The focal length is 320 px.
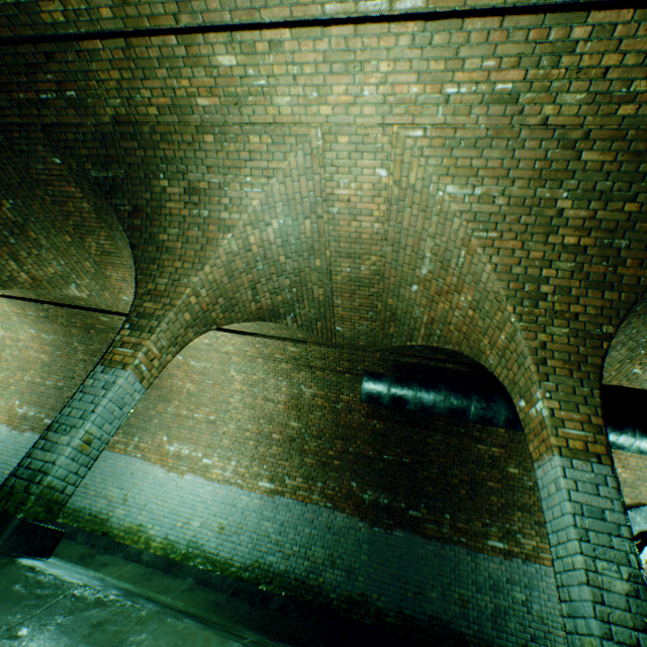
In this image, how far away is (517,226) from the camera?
3654 mm

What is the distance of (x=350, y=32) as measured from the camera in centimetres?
299

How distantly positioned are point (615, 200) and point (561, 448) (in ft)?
8.57

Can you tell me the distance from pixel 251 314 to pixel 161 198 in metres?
2.17

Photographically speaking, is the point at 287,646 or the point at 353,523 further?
the point at 353,523

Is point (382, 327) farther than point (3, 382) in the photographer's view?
No

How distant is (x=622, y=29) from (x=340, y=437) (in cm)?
760

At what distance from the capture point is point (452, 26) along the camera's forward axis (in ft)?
9.18

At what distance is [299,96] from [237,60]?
2.36 ft

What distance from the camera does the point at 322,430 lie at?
26.1 ft

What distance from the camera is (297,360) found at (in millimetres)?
7414

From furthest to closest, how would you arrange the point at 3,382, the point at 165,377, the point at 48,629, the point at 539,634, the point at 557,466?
the point at 3,382
the point at 165,377
the point at 539,634
the point at 557,466
the point at 48,629

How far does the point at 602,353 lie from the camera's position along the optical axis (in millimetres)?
3377

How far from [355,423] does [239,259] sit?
195 inches

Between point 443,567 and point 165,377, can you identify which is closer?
point 443,567

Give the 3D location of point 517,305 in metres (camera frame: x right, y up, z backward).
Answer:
(2.19, 0.20, -3.66)

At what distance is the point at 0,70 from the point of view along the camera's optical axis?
405 cm

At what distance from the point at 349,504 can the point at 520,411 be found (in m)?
4.96

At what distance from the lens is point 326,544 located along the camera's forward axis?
6.77 meters

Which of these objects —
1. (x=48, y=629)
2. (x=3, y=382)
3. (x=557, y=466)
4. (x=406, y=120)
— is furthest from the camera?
(x=3, y=382)

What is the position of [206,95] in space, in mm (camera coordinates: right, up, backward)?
(-1330, 2597, -3686)

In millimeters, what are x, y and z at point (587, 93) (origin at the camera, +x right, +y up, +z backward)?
(2372, 2063, -2902)

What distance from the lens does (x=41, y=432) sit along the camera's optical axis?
8.89 metres
